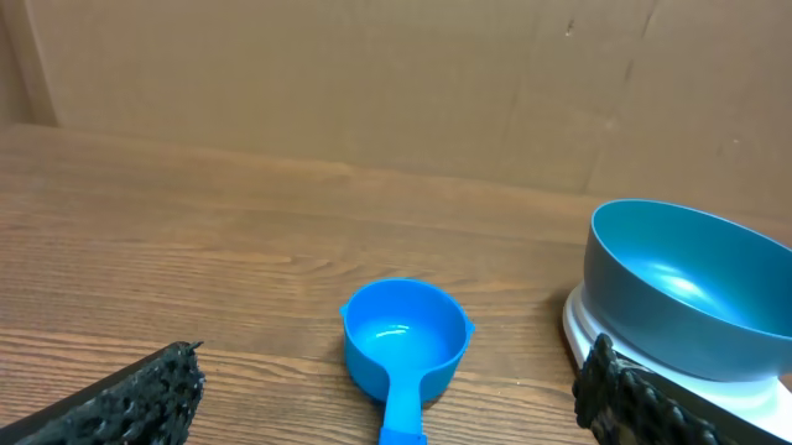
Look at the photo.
Dragging the empty blue bowl located at (693, 284) to the right in the image: away from the centre or toward the centre?
away from the centre

If this photo were flipped top-to-bottom, on which side would the empty blue bowl located at (693, 284) appear, left or right?
right

